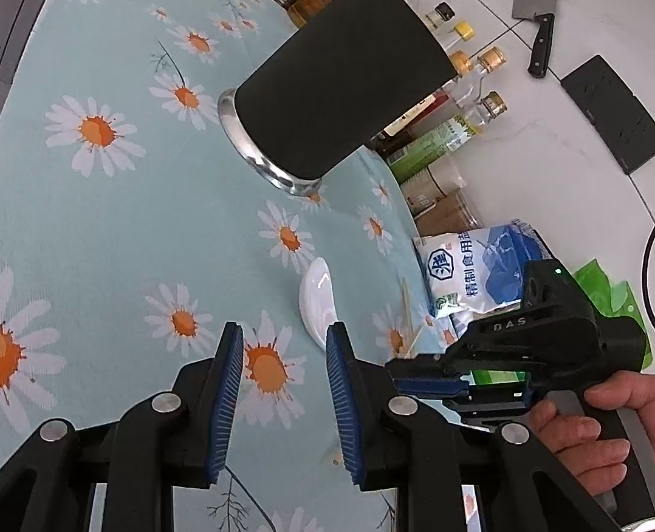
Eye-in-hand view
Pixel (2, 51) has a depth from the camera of 77.4 cm.
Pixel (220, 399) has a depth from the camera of 8.4 cm.
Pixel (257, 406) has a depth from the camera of 17.8 cm.
